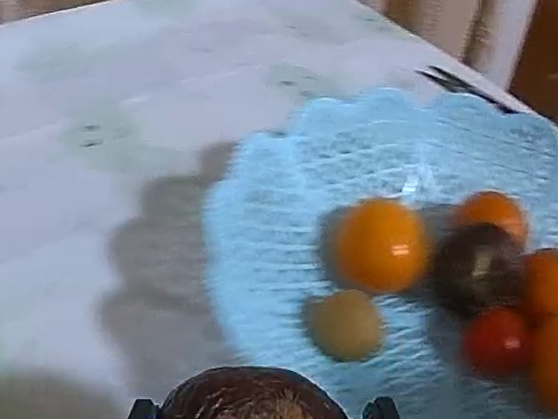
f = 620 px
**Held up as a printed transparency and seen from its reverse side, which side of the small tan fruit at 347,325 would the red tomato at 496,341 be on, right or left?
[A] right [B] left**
[B]

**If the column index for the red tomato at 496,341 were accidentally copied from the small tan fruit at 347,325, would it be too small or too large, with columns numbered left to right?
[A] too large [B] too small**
[B]

